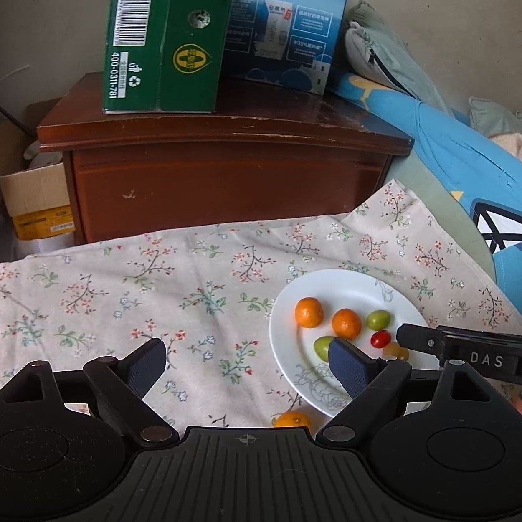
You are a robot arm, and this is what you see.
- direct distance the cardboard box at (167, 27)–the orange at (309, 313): 31.3 cm.
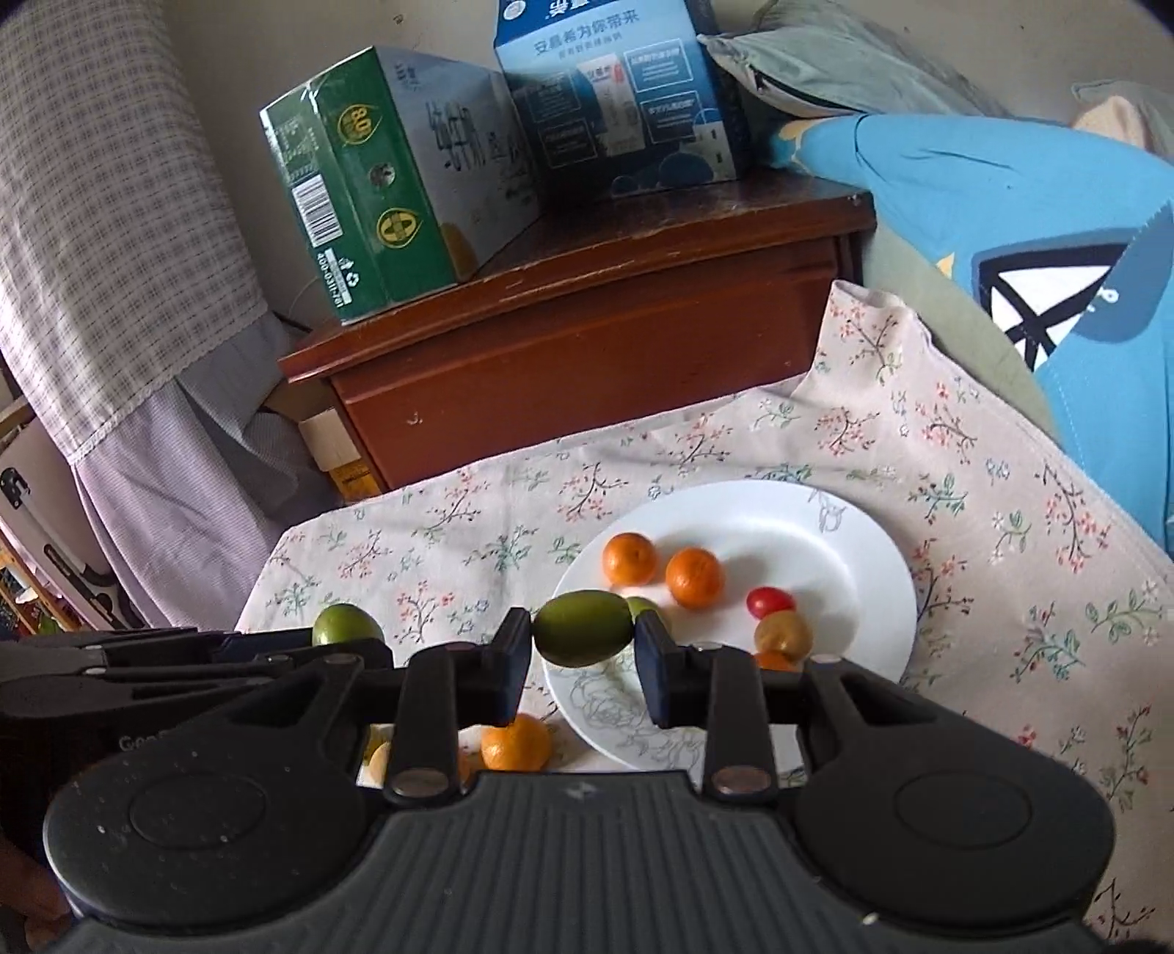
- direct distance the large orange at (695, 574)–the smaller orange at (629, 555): 4.3 cm.
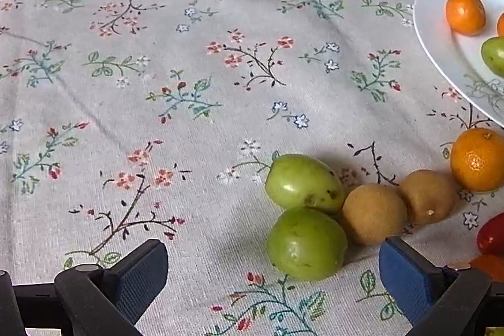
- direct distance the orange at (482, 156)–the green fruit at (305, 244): 10.2 cm.
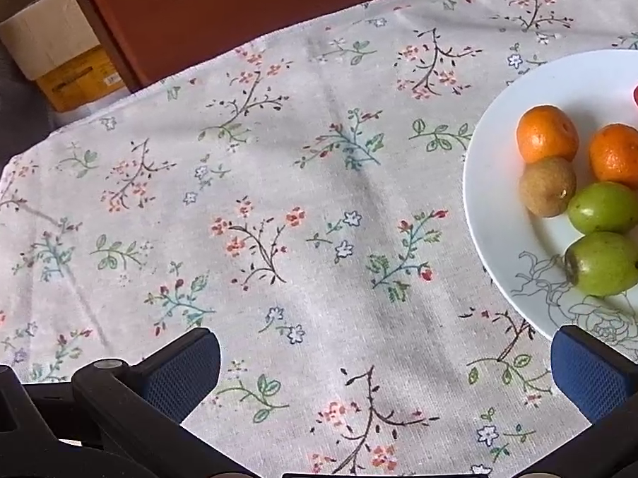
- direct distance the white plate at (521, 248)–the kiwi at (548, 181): 3.3 cm.
